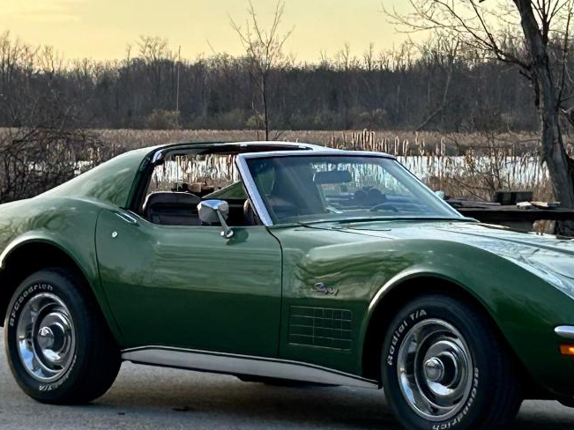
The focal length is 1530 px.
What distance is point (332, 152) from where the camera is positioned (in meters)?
8.35

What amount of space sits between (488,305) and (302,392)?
2508 mm

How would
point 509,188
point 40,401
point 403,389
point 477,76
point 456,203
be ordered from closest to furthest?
1. point 403,389
2. point 40,401
3. point 456,203
4. point 509,188
5. point 477,76

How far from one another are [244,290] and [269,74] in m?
19.2

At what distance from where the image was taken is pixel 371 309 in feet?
23.5

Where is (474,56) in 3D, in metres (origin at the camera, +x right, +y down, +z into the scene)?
(2.92, -2.46, 23.80)

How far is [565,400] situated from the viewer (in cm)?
680

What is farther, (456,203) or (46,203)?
(456,203)

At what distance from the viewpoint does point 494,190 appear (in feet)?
80.7

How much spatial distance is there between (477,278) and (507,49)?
687 inches

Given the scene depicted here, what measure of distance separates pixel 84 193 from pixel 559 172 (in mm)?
15647

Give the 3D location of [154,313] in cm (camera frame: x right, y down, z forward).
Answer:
(-69, 52, 808)

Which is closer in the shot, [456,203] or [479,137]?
[456,203]

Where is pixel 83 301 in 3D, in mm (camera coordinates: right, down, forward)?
(-1101, 472, 8364)

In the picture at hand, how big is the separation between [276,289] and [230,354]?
455 mm

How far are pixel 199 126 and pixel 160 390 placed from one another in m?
66.1

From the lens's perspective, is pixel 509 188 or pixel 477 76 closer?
pixel 509 188

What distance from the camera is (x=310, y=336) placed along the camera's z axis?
7.42 metres

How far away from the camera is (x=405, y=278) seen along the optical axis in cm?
705

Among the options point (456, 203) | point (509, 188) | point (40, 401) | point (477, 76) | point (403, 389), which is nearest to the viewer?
point (403, 389)

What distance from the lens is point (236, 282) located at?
25.4 feet

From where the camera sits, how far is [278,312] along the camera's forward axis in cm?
754

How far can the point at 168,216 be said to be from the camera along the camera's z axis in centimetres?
842
